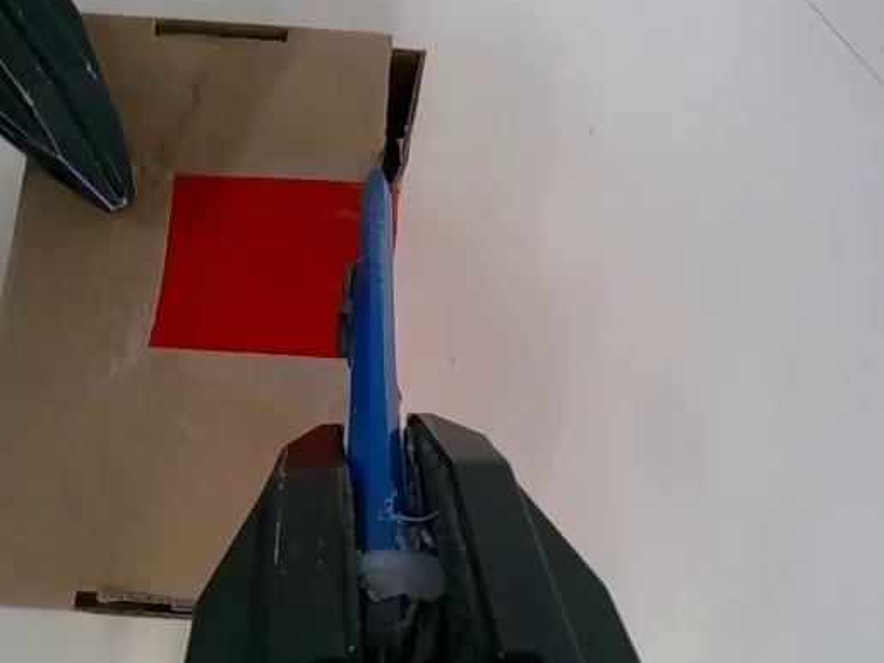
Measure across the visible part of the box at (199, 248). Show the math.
Physical size ≈ 13.4 cm
Edges: (133, 611), (241, 25)
Apparent size = √((241 − 133)² + (611 − 25)²) = 596 px
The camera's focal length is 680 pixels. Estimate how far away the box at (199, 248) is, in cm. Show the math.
Distance from the camera = focal length × physical size ÷ apparent size = 680 × 13.4 ÷ 596 = 15.3 cm
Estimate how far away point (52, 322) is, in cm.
14.6
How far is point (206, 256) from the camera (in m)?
0.149
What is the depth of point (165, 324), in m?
0.146
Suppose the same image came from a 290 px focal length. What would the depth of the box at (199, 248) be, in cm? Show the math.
Distance from the camera = focal length × physical size ÷ apparent size = 290 × 13.4 ÷ 596 = 6.5 cm
